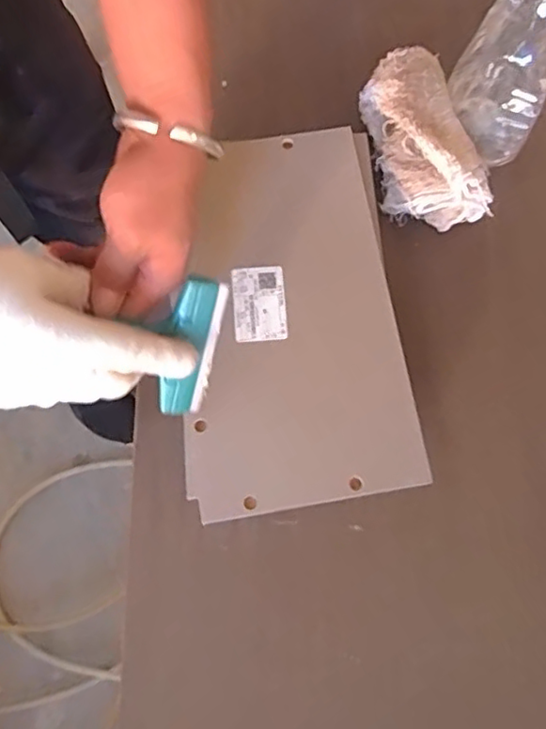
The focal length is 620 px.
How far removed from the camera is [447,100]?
1.651 feet

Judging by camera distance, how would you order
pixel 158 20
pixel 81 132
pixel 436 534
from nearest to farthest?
pixel 158 20, pixel 436 534, pixel 81 132

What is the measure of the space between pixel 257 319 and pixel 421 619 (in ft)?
0.88

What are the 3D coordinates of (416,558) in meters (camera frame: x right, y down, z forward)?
(0.115, 0.155, 0.500)

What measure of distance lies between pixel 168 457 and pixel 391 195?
11.50 inches

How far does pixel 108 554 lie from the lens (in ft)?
3.65

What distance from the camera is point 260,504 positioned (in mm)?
449

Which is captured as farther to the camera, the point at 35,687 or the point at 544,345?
the point at 35,687

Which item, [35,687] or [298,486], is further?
[35,687]

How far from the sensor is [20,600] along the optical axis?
1083 millimetres

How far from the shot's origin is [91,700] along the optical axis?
1088 mm

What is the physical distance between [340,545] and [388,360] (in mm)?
152

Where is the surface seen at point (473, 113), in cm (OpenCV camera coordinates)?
(18.0, -22.6, 54.7)

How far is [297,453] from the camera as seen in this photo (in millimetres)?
460

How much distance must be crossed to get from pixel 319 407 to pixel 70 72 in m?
0.42

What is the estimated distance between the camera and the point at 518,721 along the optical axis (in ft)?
1.54

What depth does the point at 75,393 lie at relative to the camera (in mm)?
383

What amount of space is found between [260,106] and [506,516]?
407mm

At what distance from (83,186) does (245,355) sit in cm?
42.4

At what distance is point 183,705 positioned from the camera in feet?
1.55

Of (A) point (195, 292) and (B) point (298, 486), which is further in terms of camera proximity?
(B) point (298, 486)

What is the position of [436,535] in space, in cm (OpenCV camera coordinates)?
(13.2, 13.8, 50.4)

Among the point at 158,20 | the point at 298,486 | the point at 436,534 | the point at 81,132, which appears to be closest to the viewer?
the point at 158,20
